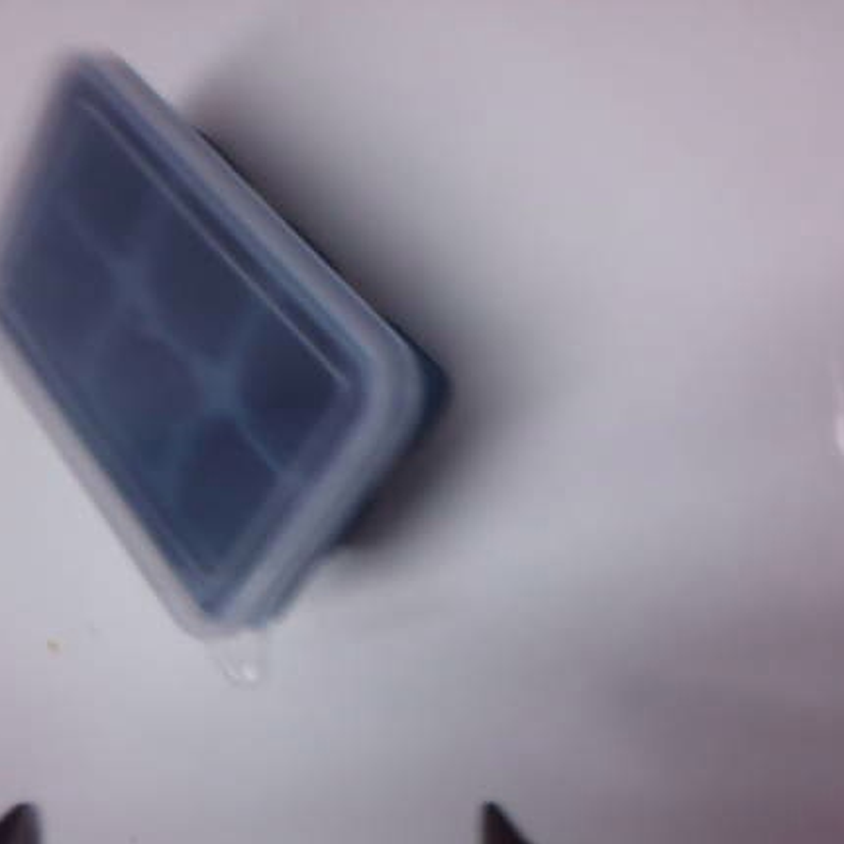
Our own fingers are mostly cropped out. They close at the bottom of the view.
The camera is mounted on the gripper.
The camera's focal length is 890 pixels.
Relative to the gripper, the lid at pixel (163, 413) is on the left.
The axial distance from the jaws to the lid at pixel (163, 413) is 9.0 centimetres.
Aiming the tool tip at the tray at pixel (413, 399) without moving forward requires 1.9 centimetres to the right and 1.7 centimetres up.
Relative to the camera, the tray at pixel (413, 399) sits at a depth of 14.2 centimetres.
